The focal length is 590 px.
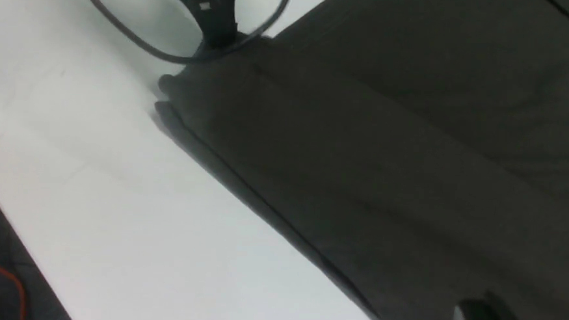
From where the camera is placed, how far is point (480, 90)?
0.49 metres

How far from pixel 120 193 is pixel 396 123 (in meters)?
0.22

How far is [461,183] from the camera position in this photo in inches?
17.25

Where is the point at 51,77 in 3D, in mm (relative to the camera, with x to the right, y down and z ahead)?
(-202, -71, 539)

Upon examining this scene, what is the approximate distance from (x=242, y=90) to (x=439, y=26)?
191 millimetres

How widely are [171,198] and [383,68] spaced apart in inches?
8.38

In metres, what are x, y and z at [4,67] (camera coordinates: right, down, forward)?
(-0.246, -0.081, 0.551)

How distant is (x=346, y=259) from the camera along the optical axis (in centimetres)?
41.0

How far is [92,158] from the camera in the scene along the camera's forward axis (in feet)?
1.59

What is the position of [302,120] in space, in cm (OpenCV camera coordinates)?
(1.5, -3.2, 48.8)

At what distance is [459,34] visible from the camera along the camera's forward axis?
533 mm

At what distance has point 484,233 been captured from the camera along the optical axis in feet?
1.35

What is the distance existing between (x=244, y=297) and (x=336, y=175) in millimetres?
117

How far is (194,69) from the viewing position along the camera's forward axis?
0.53 metres

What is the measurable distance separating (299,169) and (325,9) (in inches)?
7.37

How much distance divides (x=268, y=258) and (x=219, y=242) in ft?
0.13

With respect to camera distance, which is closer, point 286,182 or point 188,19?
point 286,182

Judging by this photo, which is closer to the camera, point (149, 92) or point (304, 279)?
point (304, 279)

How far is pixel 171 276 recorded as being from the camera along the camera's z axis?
1.367ft

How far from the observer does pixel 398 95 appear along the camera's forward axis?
49.7 cm
